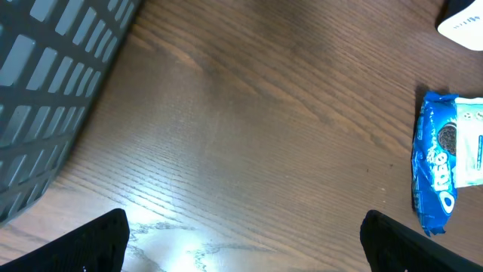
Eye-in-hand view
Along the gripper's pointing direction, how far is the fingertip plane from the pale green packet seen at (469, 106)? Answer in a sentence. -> It's 257 mm.
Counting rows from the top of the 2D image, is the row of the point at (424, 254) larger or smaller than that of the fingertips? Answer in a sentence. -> The row number is larger for the point at (424, 254).
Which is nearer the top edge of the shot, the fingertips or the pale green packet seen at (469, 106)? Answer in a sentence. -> The pale green packet seen at (469, 106) is nearer the top of the shot than the fingertips.
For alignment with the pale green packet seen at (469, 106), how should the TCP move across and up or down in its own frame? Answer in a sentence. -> Move the gripper 319 mm right and 40 mm down.
